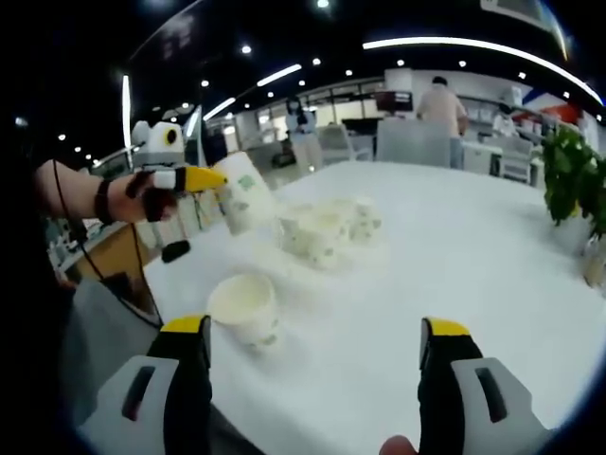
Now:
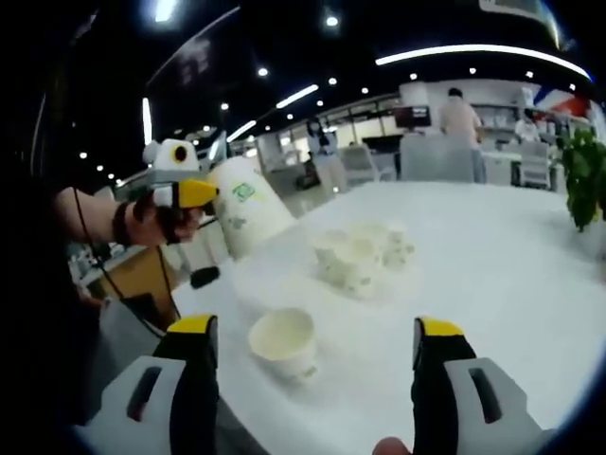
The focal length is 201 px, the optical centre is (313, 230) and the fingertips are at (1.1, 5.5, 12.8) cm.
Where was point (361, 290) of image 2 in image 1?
[323, 261]
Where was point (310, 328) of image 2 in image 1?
[267, 294]
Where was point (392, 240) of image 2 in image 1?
[358, 213]
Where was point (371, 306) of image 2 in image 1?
[334, 277]
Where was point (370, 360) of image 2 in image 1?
[331, 331]
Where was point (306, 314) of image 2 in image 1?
[265, 280]
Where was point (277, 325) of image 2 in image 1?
[236, 290]
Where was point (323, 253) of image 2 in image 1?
[288, 224]
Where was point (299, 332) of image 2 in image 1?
[256, 297]
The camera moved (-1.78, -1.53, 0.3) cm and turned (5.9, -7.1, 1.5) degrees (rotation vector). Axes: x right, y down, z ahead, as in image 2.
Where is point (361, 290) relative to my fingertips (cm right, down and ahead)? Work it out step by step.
Match in image 1: (323, 261)
Lens distortion: too large to triangulate
Depth by eye ≈ 31.9 cm
Right of the camera ≈ 8.0 cm
Down from the camera ≈ 10.0 cm
Offset = (right, down, depth) - fingertips = (8.0, 10.0, 31.9) - (1.1, 5.5, 12.8) = (6.9, 4.5, 19.1) cm
Would the fingertips close on that exact spot? no
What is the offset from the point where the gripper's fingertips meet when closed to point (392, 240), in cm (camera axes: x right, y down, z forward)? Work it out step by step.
Match in image 1: (358, 213)
Lens distortion: small
Corrected for the turn = (358, 213) rotated by (-5.9, 7.1, -1.5) degrees = (385, 232)
Shift in y = 232 - 240 = -8 px, too small to triangulate
Depth by eye ≈ 35.2 cm
Right of the camera ≈ 14.7 cm
Down from the camera ≈ 1.8 cm
Offset = (right, down, depth) - fingertips = (14.7, 1.8, 35.2) - (1.1, 5.5, 12.8) = (13.6, -3.7, 22.4) cm
Would the fingertips close on that exact spot? no
